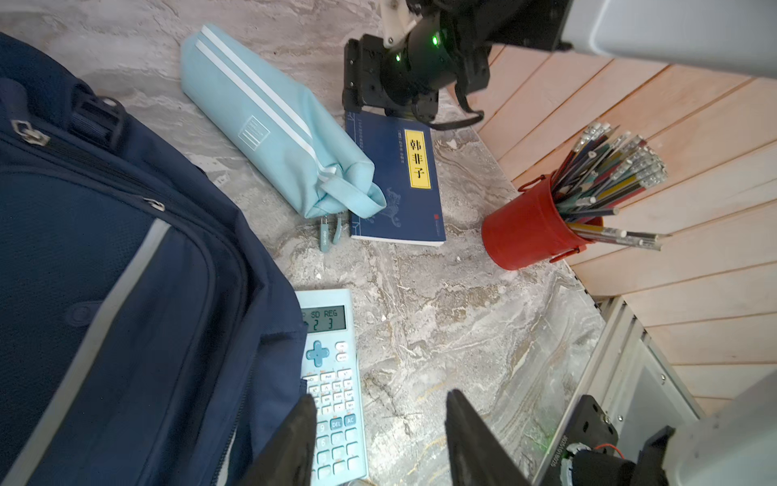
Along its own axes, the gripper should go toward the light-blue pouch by 11 centimetres to the left and 7 centimetres up.
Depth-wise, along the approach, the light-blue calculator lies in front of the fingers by 12 centimetres.
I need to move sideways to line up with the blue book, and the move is 3 centimetres to the right.
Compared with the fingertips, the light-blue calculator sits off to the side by 4 centimetres to the left.
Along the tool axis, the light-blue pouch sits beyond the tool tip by 25 centimetres.
